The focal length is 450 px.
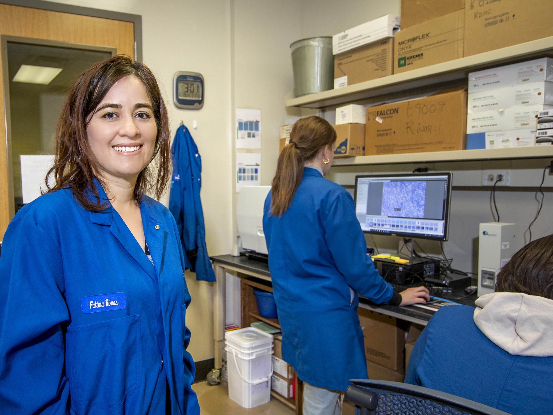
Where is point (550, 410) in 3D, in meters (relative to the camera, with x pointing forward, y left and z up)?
(0.82, -0.50, -0.37)

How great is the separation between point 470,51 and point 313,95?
1062 mm

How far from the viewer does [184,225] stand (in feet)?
9.21

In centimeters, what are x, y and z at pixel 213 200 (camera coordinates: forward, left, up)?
(307, 43, 5)

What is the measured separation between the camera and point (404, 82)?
2.32m

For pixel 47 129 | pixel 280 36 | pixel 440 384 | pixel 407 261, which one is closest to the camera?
pixel 440 384

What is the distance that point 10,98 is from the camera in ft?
7.96

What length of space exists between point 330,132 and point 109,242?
45.3 inches

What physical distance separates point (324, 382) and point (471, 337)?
0.91 meters

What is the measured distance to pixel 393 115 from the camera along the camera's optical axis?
2373mm

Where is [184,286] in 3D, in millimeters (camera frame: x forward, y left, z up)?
(1055, 216, -184)

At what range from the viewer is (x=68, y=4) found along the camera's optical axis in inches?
100

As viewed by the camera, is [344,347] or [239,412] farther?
[239,412]

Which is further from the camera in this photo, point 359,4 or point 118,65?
point 359,4

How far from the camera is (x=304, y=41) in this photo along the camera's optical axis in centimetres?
286

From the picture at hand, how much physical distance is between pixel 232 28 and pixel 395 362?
7.65ft

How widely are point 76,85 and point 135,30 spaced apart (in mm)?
1993

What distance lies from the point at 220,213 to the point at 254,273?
70 centimetres

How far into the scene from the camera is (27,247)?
81 cm

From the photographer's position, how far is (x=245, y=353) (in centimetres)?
252

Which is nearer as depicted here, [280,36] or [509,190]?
[509,190]

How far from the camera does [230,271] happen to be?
9.96 feet

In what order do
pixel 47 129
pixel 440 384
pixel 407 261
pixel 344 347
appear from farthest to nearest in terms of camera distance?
pixel 47 129
pixel 407 261
pixel 344 347
pixel 440 384
